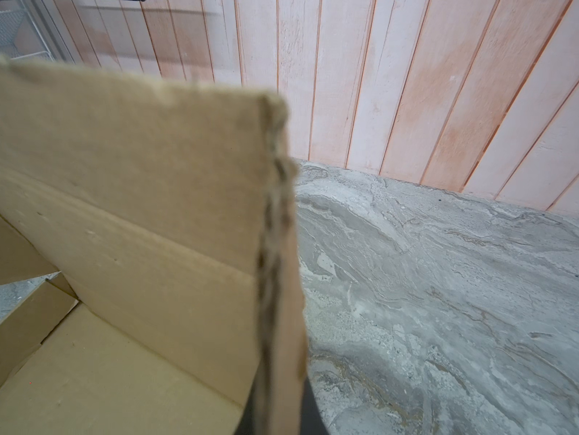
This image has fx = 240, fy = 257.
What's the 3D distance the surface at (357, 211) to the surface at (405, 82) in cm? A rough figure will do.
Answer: 19
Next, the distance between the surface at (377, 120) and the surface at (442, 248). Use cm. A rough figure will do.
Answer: 22
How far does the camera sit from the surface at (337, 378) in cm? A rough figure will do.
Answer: 25
